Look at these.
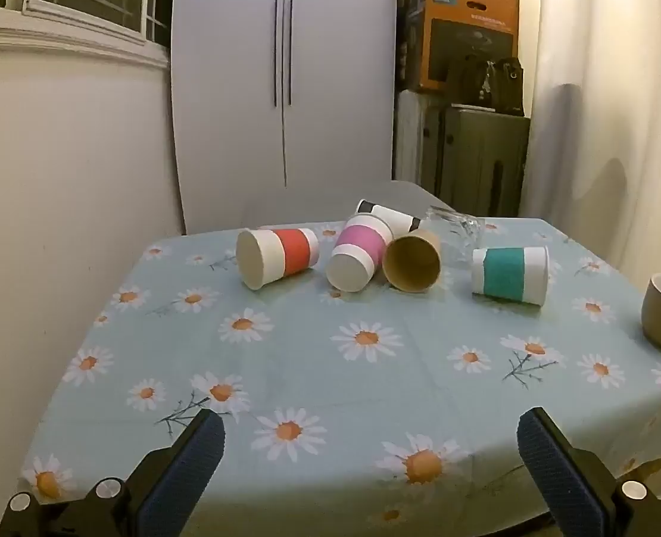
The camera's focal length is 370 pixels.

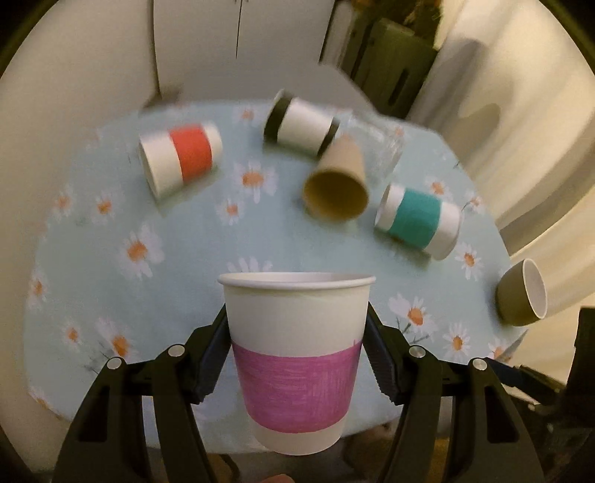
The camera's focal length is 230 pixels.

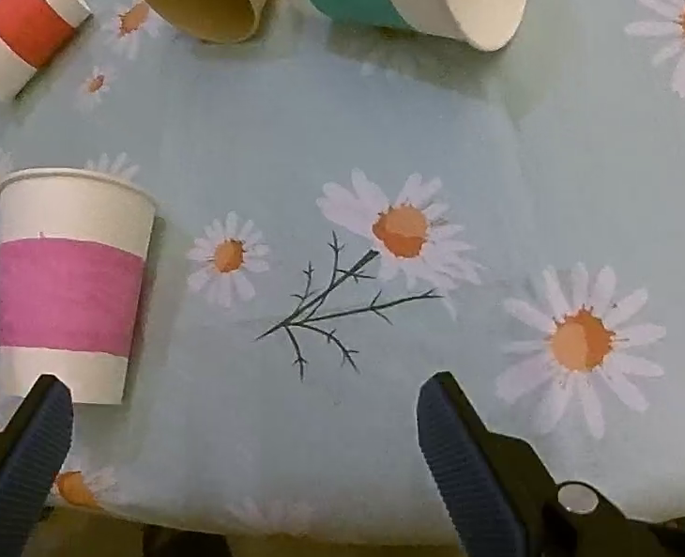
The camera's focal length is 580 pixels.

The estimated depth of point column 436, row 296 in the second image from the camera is twenty-four centimetres.
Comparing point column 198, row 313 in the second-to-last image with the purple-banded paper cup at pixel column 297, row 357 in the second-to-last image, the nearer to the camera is the purple-banded paper cup at pixel column 297, row 357 in the second-to-last image.
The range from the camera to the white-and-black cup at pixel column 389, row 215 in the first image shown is fifty-two centimetres.
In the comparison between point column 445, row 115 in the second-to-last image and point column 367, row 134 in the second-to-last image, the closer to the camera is point column 367, row 134 in the second-to-last image.
